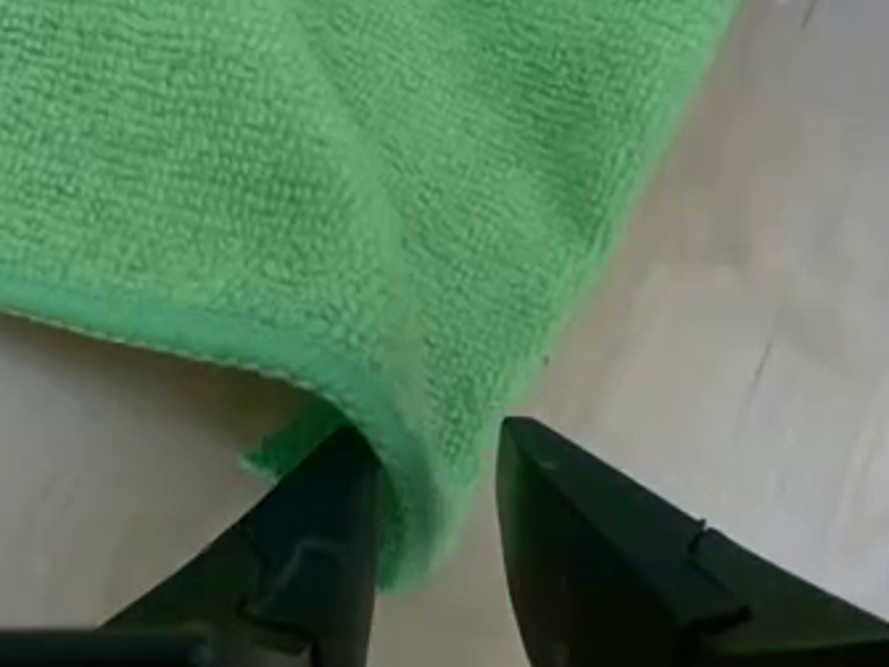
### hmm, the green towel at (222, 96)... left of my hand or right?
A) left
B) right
A

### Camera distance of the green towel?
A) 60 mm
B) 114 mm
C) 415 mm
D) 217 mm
B

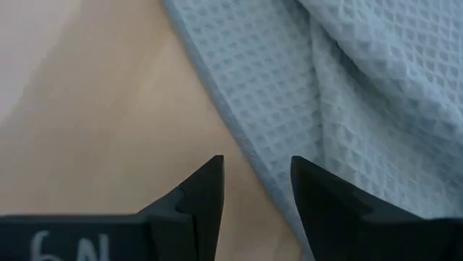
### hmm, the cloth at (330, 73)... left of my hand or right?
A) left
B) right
B

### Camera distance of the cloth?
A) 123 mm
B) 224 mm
A

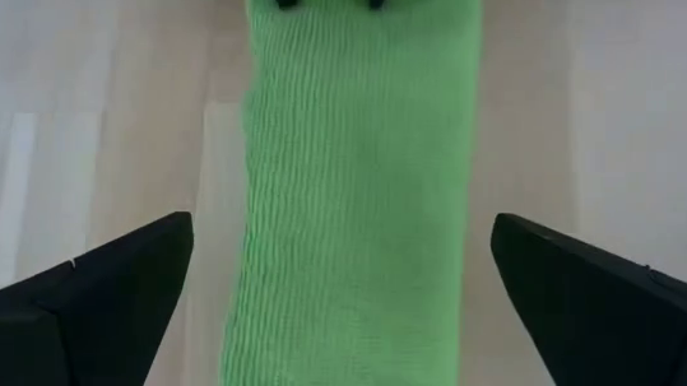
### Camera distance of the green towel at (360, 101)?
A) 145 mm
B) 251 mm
A

